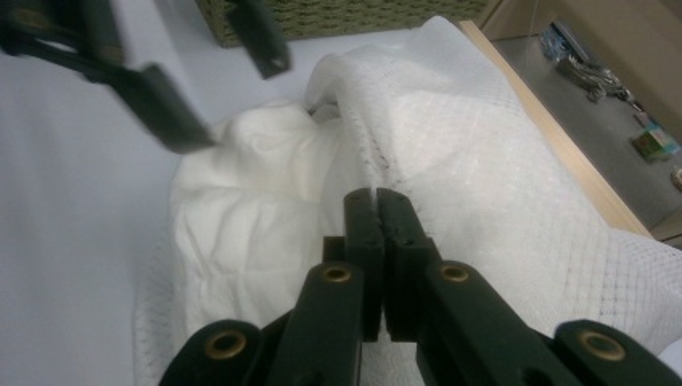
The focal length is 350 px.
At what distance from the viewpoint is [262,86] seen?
0.323 m

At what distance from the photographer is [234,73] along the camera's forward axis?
1.052 feet

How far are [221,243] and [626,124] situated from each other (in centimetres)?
211.9

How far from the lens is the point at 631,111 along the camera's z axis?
173.3cm

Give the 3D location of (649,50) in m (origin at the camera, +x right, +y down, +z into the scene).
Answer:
(0.995, -0.458, 1.121)

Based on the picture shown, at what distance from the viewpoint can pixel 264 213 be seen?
0.617 ft

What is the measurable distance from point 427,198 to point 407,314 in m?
0.091

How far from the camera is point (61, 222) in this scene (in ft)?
0.725

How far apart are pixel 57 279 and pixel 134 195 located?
65 millimetres

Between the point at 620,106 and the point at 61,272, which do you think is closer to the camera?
the point at 61,272

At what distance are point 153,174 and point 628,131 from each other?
2.092 metres

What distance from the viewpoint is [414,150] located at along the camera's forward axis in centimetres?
16.8

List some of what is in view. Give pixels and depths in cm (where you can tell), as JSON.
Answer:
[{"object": "mesh bag", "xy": [483, 161]}, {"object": "basket", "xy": [338, 16], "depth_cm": 36.4}]

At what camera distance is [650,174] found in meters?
1.593

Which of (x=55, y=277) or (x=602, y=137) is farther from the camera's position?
(x=602, y=137)

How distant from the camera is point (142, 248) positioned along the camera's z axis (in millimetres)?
226

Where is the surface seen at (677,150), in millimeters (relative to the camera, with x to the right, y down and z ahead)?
(1613, -203, 1662)

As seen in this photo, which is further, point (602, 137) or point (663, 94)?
point (602, 137)
